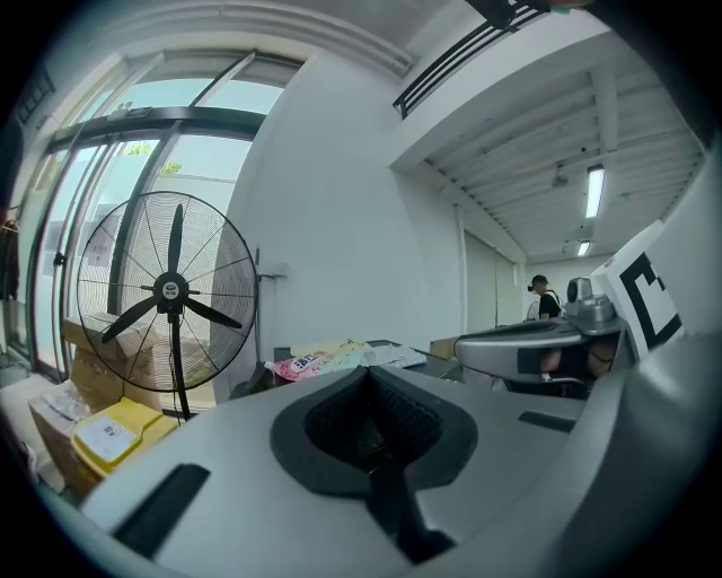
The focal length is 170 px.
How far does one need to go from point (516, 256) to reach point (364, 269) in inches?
187.11

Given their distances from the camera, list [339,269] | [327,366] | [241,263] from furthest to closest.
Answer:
[339,269]
[241,263]
[327,366]

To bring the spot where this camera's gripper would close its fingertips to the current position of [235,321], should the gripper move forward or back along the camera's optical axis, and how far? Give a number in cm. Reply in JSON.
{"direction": "forward", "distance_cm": 53.0}

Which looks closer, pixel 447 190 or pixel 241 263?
pixel 241 263

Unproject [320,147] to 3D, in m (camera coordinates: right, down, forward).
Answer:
(-0.320, -1.056, 1.046)

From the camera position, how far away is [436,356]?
61.0cm

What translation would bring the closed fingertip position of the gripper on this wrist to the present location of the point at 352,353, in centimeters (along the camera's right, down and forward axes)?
(-3.6, 11.8, 31.2)

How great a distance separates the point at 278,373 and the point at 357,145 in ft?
5.515

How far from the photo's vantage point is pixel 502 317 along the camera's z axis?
3.122 meters

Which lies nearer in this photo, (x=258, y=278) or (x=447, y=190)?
(x=258, y=278)

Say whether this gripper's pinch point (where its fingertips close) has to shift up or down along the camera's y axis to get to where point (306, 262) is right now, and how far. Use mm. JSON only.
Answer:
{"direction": "up", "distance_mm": 204}

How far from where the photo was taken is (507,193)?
1815 millimetres

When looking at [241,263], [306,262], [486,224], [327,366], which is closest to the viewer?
[327,366]

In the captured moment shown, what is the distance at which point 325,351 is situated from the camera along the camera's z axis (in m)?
0.568

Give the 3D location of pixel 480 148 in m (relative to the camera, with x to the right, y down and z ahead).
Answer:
(1.195, -1.434, 1.250)

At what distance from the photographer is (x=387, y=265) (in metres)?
1.286

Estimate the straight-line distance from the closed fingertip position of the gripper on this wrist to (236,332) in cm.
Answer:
81.0

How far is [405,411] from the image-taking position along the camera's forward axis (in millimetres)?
66

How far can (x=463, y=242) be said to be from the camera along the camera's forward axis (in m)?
1.917

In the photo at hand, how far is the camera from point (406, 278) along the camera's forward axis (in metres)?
1.383

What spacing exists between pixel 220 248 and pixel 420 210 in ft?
5.356

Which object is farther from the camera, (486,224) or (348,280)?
(486,224)

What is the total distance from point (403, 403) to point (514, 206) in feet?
11.131

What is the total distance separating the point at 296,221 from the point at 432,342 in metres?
1.508

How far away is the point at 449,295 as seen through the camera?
5.638 ft

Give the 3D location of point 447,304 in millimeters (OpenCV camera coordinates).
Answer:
(879, 173, 1680)

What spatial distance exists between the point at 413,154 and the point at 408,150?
59 millimetres
